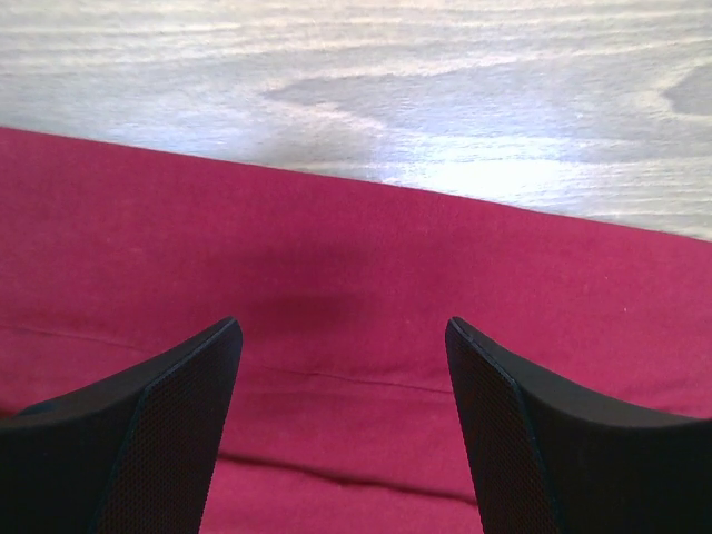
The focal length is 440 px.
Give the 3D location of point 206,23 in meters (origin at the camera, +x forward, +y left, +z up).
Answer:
(0.168, 0.060, 0.097)

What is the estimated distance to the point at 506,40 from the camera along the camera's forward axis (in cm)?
19.0

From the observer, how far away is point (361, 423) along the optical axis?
0.688 feet

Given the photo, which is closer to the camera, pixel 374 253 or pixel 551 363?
pixel 374 253

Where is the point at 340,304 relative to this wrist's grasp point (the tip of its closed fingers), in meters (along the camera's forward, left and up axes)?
(0.048, 0.002, 0.004)

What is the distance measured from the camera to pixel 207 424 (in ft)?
0.387

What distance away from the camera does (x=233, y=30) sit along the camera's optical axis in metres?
0.171

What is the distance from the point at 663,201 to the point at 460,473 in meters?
0.174

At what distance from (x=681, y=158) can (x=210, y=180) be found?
0.226 metres

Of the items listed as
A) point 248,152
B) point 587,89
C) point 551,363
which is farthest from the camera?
point 551,363

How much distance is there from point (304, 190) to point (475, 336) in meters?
0.099

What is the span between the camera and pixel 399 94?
18.6cm

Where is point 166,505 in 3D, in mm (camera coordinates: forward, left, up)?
(94, 42, -51)

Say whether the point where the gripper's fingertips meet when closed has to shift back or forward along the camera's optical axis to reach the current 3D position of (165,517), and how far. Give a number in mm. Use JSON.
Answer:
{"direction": "back", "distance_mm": 56}

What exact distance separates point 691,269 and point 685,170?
0.169 feet

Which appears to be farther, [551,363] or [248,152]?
[551,363]

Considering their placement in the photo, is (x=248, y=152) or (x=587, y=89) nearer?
(x=248, y=152)

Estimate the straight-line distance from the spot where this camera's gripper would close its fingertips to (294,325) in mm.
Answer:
51

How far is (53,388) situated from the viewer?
18.2 cm

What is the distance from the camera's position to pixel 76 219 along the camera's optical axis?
6.78 inches

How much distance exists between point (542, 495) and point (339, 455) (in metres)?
0.154

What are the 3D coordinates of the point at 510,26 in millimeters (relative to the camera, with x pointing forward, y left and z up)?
(189, -66, 108)

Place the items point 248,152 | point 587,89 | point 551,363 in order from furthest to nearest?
point 551,363 > point 587,89 > point 248,152

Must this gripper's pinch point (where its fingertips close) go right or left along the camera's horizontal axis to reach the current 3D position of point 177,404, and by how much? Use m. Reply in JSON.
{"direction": "left", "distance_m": 0.035}

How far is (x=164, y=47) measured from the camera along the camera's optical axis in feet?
0.549

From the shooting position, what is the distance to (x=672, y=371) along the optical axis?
0.776 ft
